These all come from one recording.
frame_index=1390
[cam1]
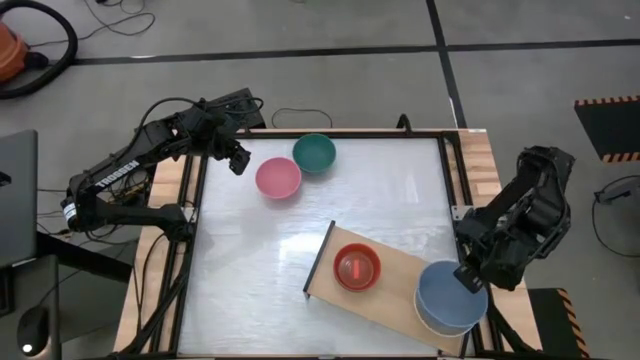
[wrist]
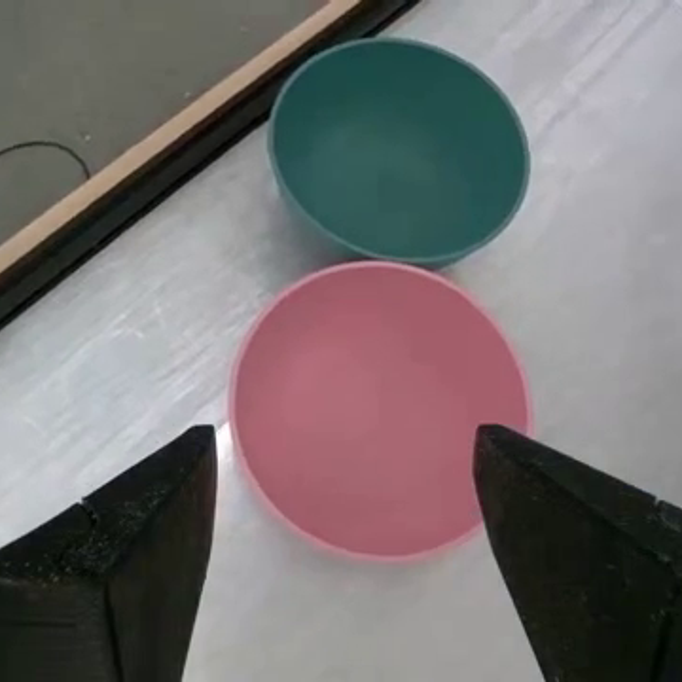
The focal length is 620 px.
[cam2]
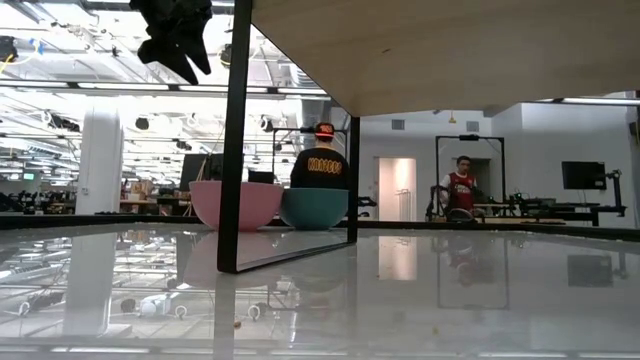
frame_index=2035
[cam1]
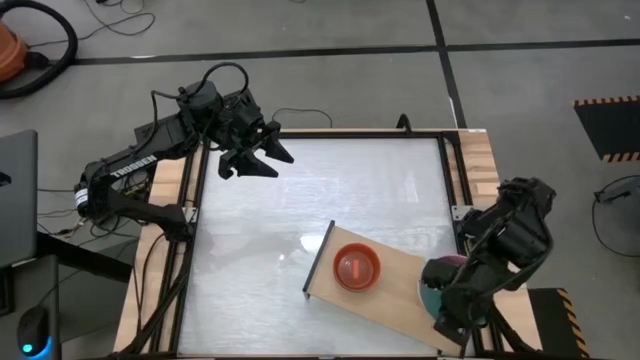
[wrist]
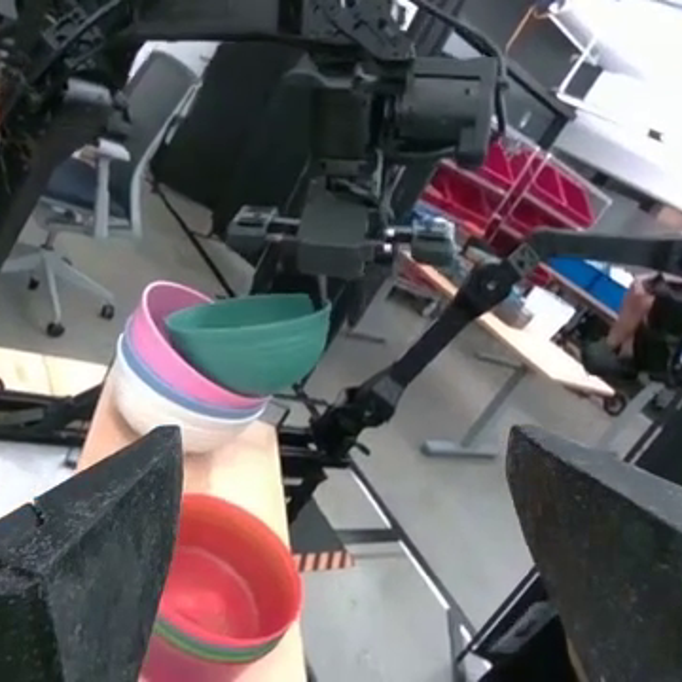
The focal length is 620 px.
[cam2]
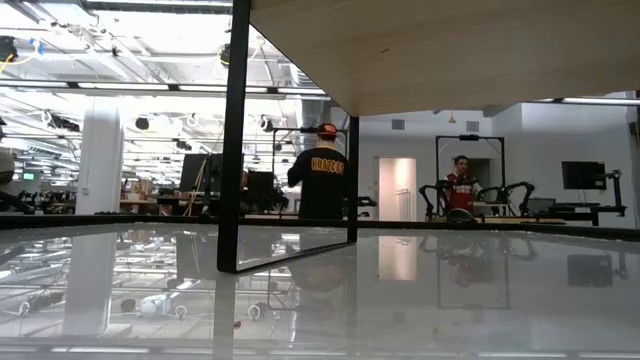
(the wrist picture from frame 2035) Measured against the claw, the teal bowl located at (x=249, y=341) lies left.
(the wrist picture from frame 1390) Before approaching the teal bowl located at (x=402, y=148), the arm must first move 6.2cm right and 4.1cm up.
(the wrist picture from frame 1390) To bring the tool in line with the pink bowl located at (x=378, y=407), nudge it right.
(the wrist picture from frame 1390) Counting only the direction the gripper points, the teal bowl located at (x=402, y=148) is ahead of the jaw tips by 33.2cm.
